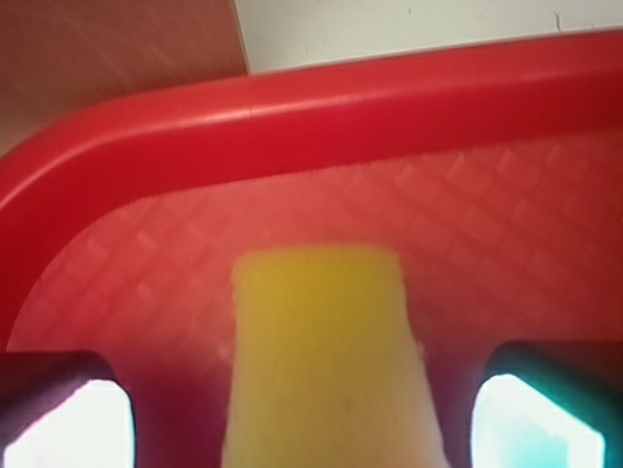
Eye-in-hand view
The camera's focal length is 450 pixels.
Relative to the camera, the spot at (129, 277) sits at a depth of 9.7 centimeters.
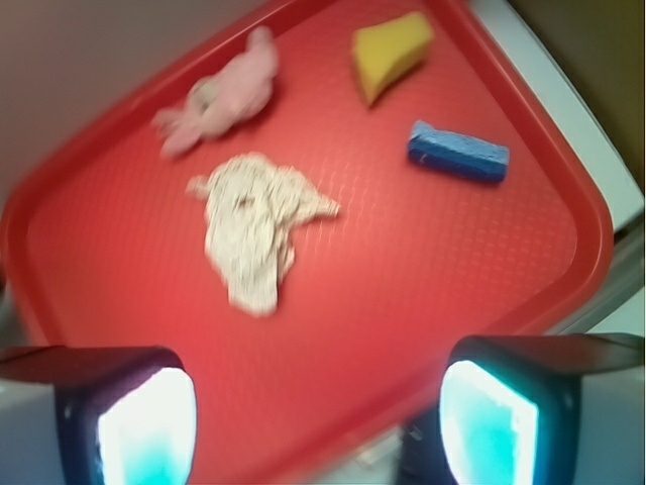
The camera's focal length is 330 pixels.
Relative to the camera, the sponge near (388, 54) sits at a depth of 21.4 centimeters.
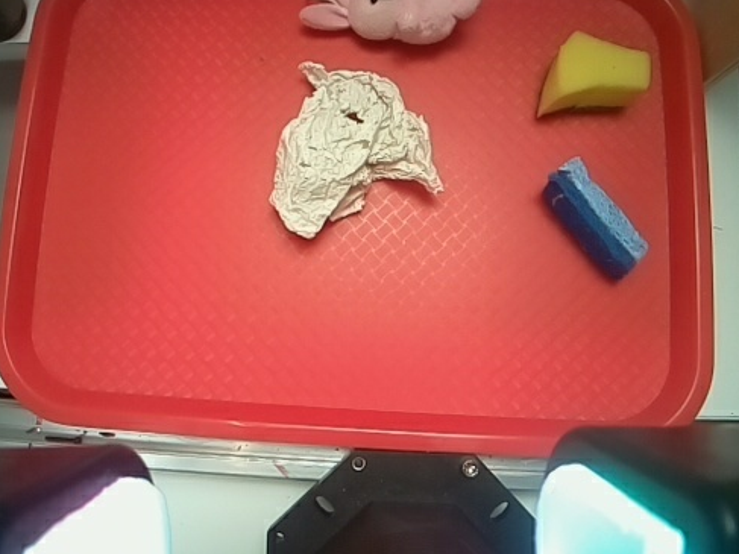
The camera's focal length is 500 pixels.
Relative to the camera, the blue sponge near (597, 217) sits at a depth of 27.1 centimeters.
